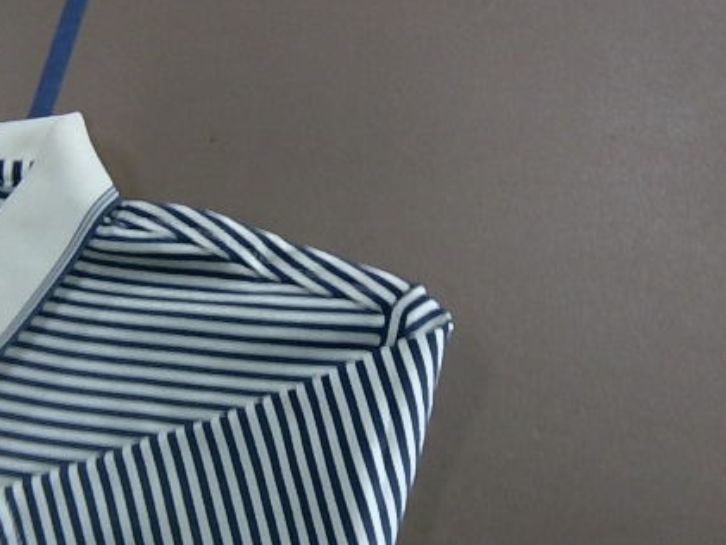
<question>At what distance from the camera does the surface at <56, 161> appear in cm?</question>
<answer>29.9</answer>
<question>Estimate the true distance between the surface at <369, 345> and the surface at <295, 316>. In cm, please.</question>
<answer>2.8</answer>
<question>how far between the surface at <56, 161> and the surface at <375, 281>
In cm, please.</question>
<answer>13.0</answer>
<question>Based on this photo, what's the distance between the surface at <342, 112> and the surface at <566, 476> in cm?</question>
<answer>15.8</answer>
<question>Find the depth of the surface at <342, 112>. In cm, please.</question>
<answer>31.3</answer>
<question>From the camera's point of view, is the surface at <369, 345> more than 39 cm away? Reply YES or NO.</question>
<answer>NO</answer>
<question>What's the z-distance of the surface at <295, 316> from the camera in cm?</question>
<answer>27.4</answer>
